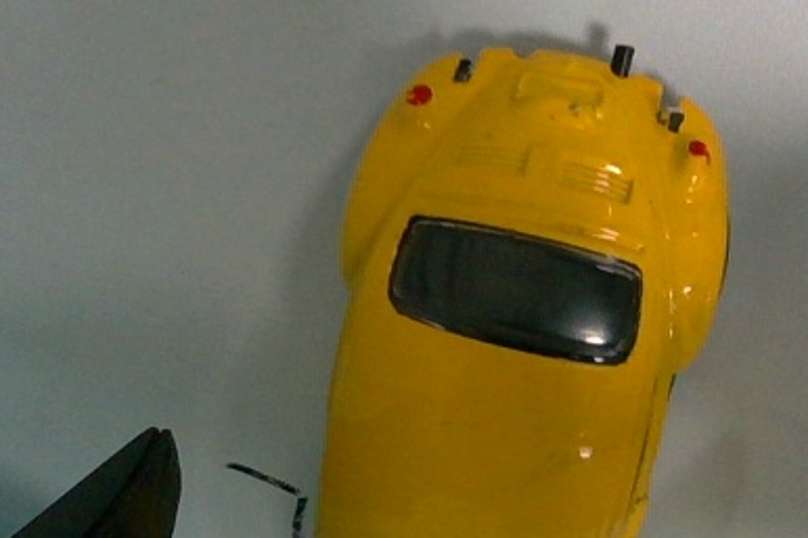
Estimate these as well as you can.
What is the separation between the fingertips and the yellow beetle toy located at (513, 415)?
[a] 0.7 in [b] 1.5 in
a
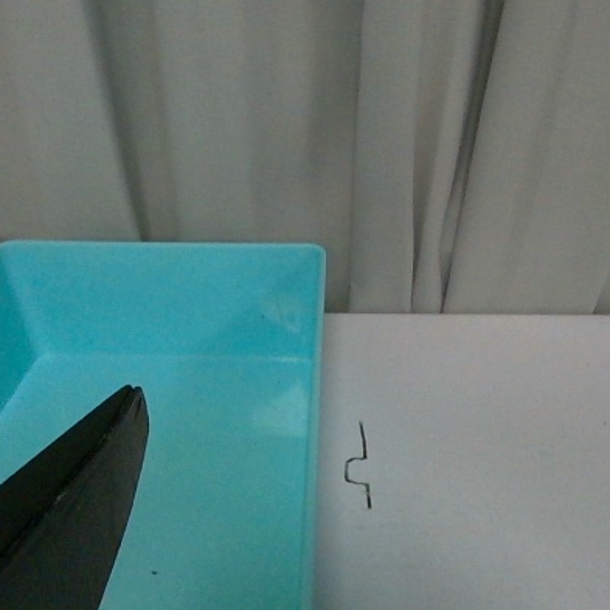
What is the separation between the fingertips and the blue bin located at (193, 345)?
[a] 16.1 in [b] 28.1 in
a
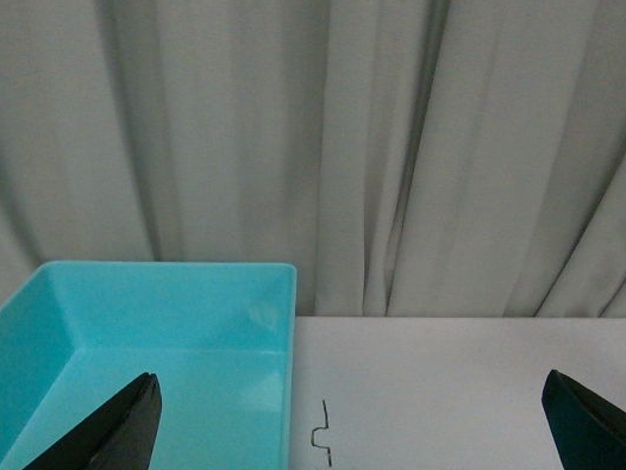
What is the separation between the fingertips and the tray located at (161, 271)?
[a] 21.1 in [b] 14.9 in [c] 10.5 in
b
